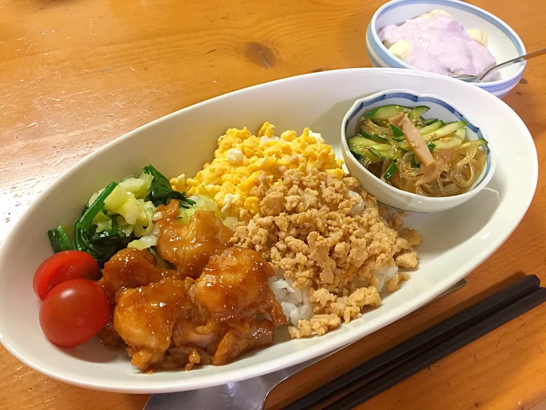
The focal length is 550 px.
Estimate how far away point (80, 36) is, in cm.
41.9
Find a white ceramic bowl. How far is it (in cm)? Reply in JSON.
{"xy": [433, 113], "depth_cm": 33.9}
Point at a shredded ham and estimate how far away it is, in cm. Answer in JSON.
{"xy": [416, 142], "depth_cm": 31.7}
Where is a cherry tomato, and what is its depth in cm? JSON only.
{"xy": [74, 312], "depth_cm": 23.8}
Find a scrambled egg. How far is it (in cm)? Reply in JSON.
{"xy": [256, 162], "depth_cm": 30.7}
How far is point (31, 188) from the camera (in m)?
0.329
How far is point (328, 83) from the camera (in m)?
0.342
